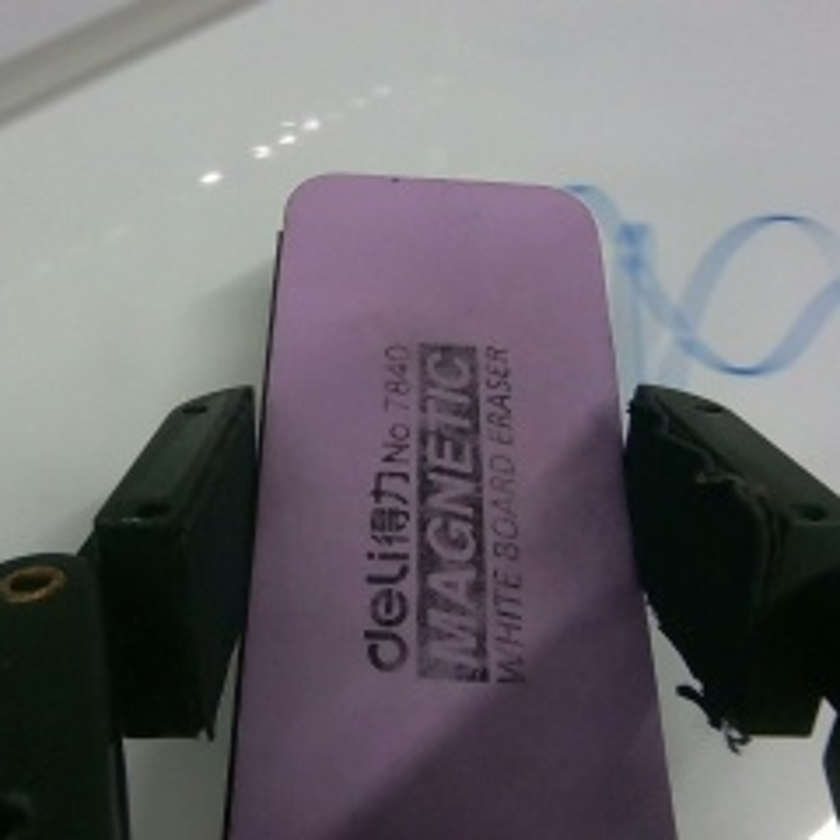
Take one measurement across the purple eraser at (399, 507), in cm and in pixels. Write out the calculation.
Actual span ~ 4.3 cm
Edge pixels: (260, 507), (624, 507)
Span in the image = 624 - 260 = 364 px
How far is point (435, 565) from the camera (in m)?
0.09
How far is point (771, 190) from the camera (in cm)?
16.0
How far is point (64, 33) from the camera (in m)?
0.18
